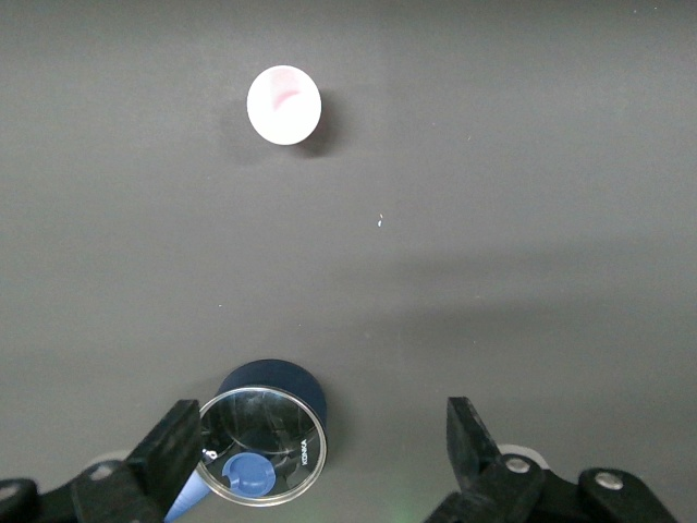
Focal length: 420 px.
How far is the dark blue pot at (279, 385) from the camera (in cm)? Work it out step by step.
Real size ≈ 13.2 cm
Endpoints: (233, 370), (324, 398)
Size in pixels = √((324 - 233)² + (398 - 370)²) = 95 px
Depth = focal length × real size / size in pixels = 420 × 13.2 / 95 = 58.4 cm
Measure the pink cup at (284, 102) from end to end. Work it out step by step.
Real size ≈ 7.9 cm
Endpoints: (284, 65), (284, 145)
Size in pixels = 145 - 65 = 80 px
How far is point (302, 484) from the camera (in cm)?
55.4
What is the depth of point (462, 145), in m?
0.516
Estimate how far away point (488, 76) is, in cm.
49.6
